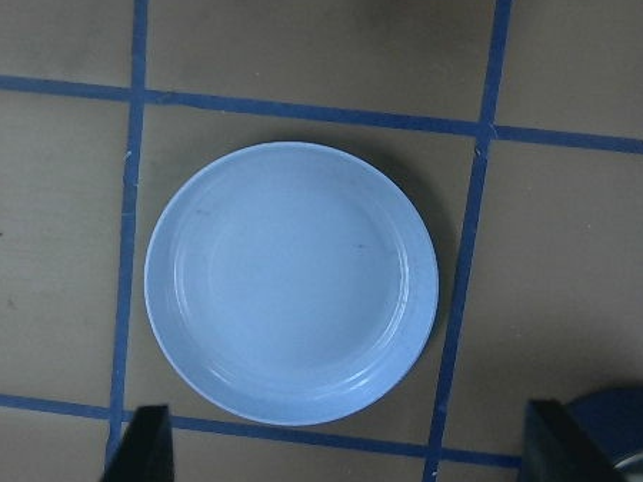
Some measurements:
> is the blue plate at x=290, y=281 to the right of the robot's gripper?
nope
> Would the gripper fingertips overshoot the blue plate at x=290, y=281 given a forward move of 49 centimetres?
yep
